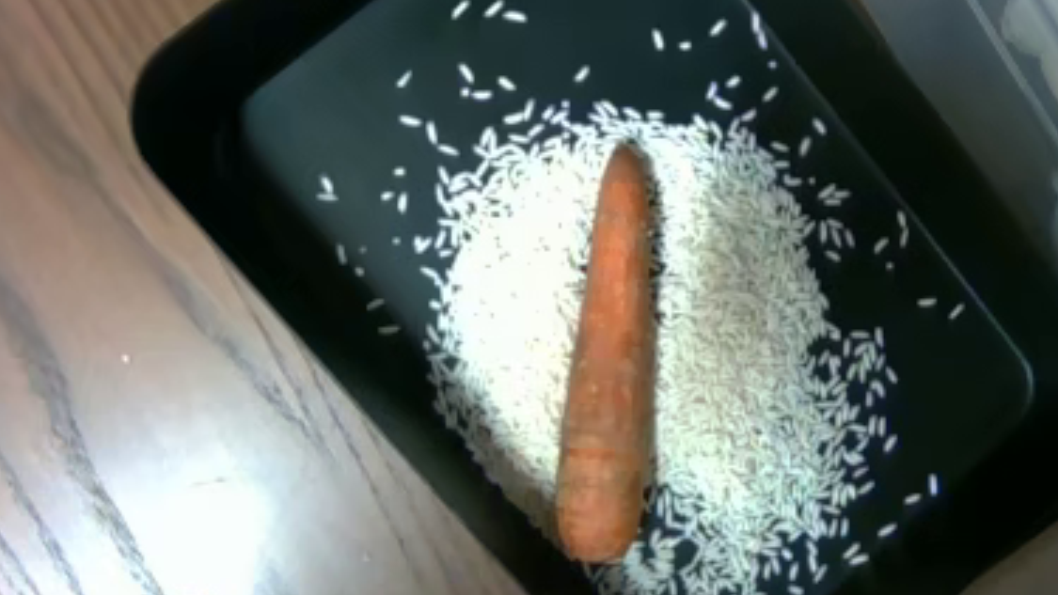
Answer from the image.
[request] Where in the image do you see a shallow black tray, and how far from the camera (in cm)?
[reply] (210, 71), 26 cm
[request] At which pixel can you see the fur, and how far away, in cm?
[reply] Not in frame.
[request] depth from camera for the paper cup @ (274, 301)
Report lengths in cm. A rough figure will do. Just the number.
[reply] Not in the image.
